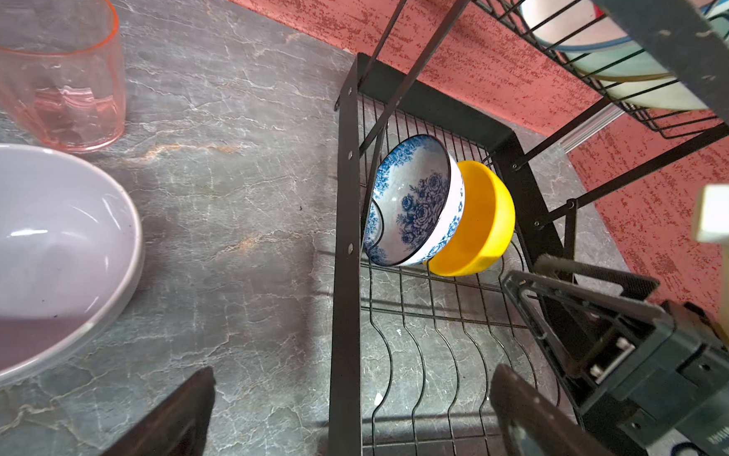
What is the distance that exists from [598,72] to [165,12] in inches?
17.32

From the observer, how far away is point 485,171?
0.853 feet

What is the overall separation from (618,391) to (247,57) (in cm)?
44.6

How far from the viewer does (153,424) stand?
68 mm

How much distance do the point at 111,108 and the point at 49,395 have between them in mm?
181

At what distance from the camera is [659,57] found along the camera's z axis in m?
0.136

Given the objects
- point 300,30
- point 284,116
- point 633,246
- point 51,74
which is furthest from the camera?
point 633,246

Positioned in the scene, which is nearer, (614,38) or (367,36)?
(614,38)

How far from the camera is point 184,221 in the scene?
0.228 m

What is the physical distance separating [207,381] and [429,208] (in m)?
0.239

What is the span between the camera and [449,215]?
0.215 meters

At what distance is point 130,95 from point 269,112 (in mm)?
130

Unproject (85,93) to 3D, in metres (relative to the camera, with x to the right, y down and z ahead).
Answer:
(-0.184, -0.083, 0.176)

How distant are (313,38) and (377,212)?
0.310 metres

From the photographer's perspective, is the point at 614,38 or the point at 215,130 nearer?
the point at 614,38

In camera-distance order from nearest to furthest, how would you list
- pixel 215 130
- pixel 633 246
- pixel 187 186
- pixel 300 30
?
pixel 187 186 → pixel 215 130 → pixel 300 30 → pixel 633 246

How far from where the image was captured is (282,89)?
0.352 metres

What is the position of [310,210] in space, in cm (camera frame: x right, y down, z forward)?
(-5.7, -1.7, 29.1)

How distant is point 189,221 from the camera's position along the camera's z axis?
23.1cm

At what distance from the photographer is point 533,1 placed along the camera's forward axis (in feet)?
0.605

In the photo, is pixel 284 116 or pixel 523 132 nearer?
pixel 284 116

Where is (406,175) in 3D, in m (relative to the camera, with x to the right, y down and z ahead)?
(0.043, -0.053, 0.298)

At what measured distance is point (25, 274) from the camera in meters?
0.170
